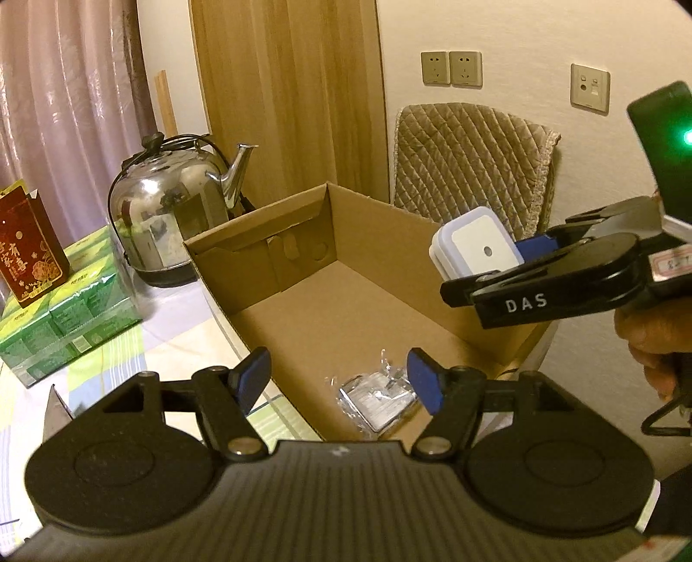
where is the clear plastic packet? inside the open cardboard box
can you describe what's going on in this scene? a hand-held gripper marked das is holding a small white and blue-grey object near an open cardboard box on a table. a shiny kettle and some green and red packaging sit on the checked tablecloth, and there's a quilted chair back and a wooden door behind. another dark gripper fills the bottom of the view.
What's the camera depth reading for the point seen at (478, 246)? 8 inches
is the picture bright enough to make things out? yes, the indoor lighting is bright enough to see the main objects clearly.
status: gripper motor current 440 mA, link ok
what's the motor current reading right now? 440 mA
